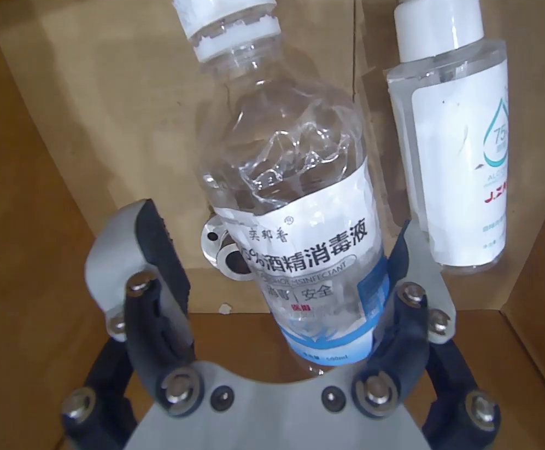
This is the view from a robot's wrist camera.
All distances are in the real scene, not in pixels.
Q1. I'm wondering how far point (122,73) is from point (259,410). Round it.
A1. I get 6 inches.

Q2. closest to cam between point (259,410) and point (122,73)?
A2. Point (259,410) is nearer the lens.

Q3. Check if point (12,56) is closer to camera than point (423,361). Answer yes or no.
A3. no

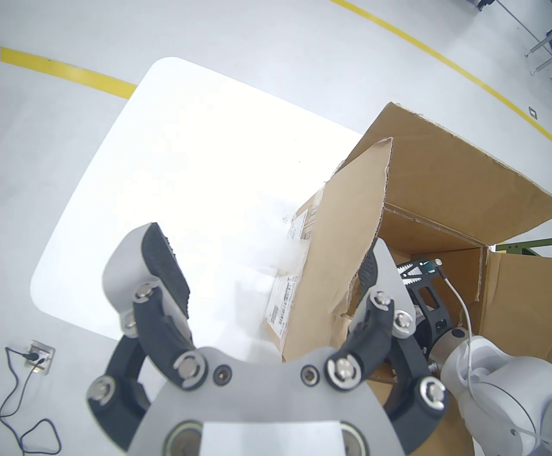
Q4. I'm wondering how far point (271,184) is from point (185,239). Round it.
A4. I get 8 inches.

Q5. closest to cam between point (225,87) and point (185,239)?
A5. Point (185,239) is nearer the lens.

Q6. Check if point (271,184) is closer to camera than point (356,175). Answer yes or no.
A6. no

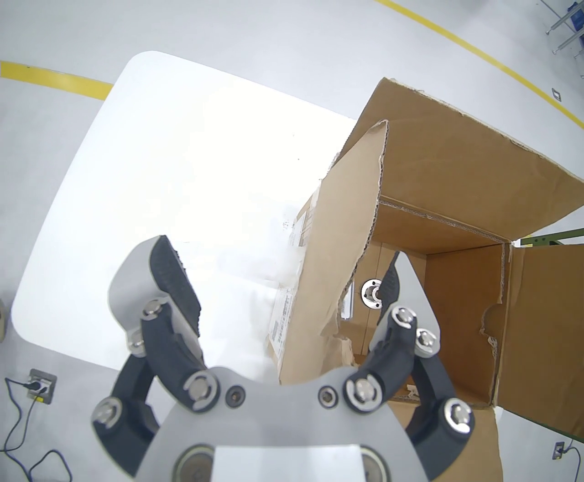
Q7. I'm wondering how far point (189,454) is from point (389,206). Round it.
A7. I get 12 inches.

Q8. closest to cam between point (389,206) and point (169,250)?
A8. Point (169,250) is nearer the lens.

Q9. Check if point (315,281) is closer to camera than point (299,52). Answer yes or no.
A9. yes

